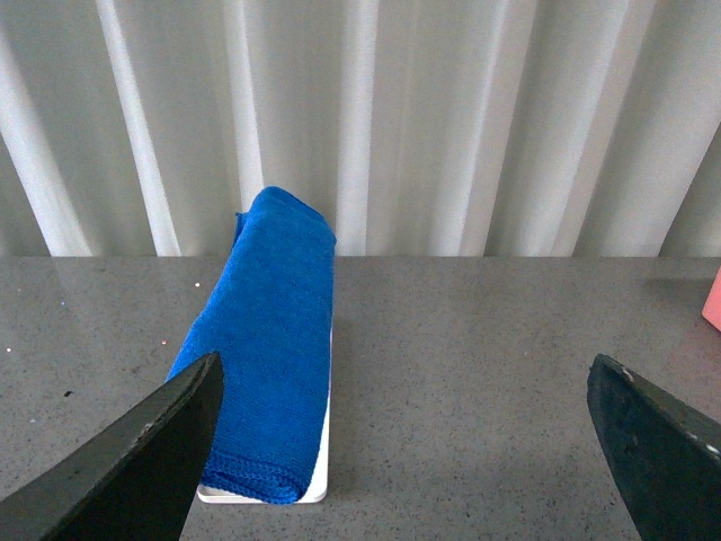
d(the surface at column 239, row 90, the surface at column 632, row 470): 0.60 m.
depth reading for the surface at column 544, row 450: 0.42 m.
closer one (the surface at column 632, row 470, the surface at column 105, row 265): The surface at column 632, row 470.
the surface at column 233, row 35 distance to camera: 0.54 m.
